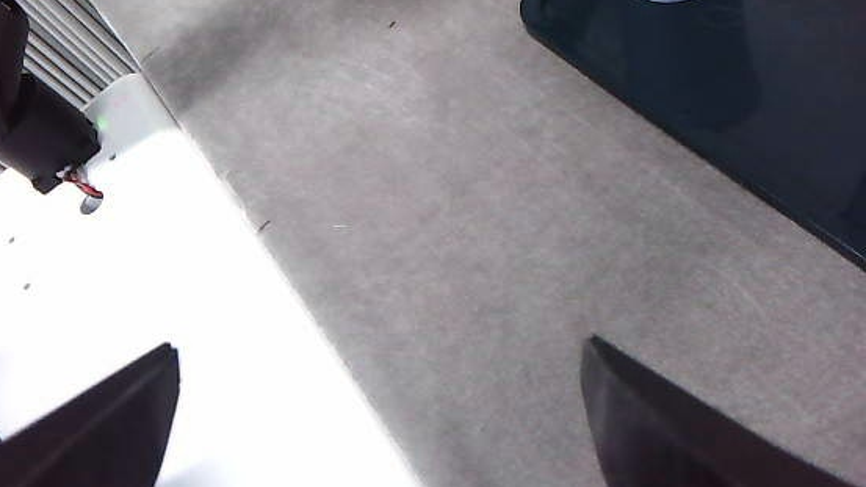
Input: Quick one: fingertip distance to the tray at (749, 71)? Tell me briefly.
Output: approx 0.288 m
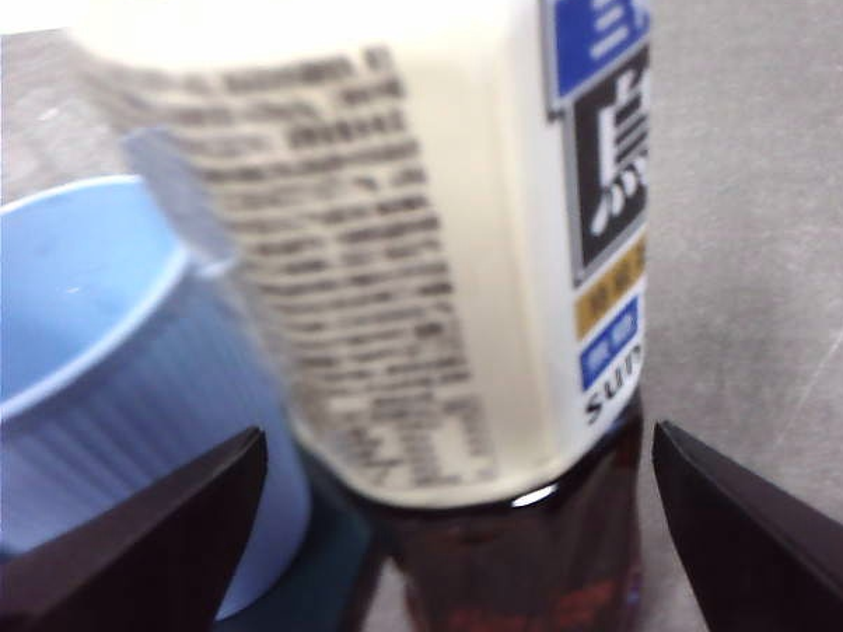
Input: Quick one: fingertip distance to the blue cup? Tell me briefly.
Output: approx 0.065 m
